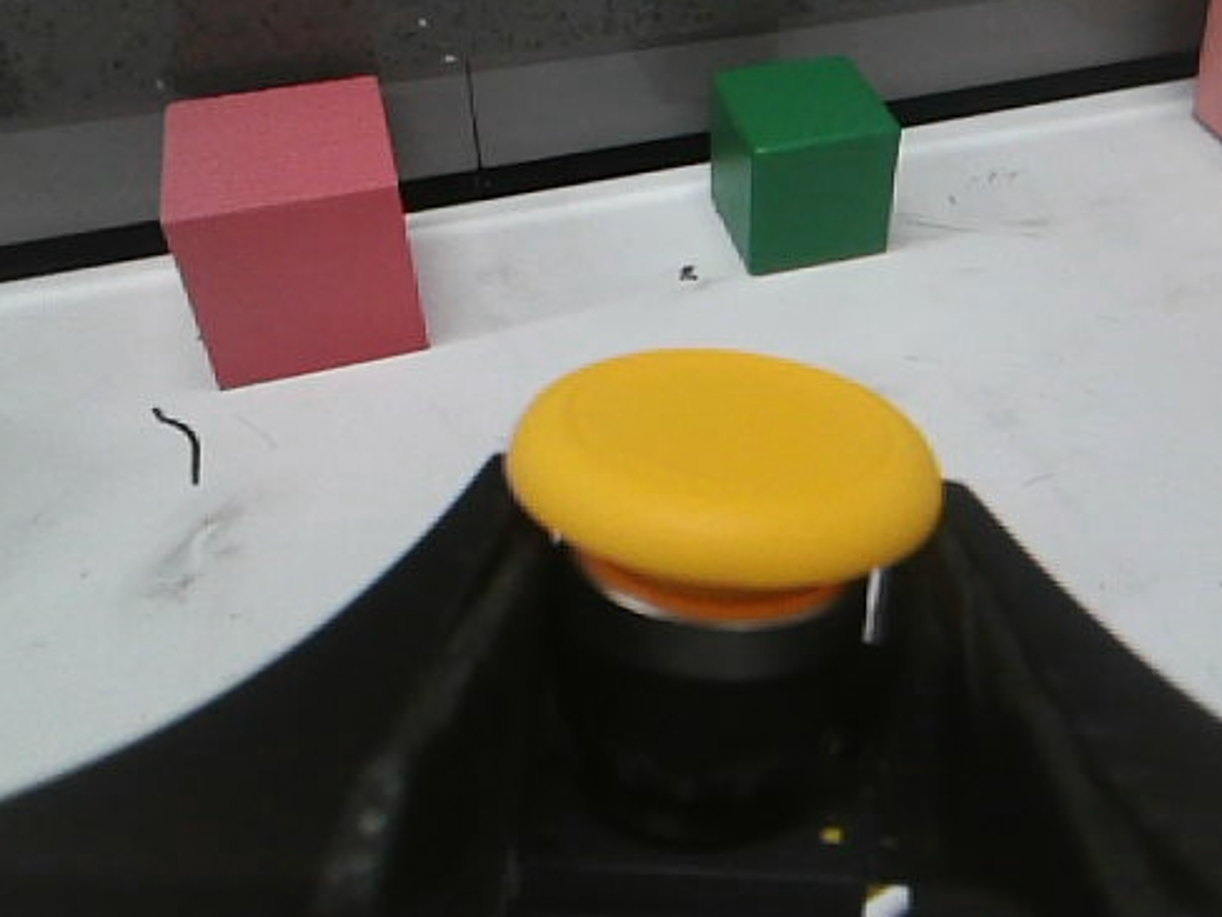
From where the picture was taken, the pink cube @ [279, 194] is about 32.7 cm away.
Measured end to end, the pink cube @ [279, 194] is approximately 8.2 cm.
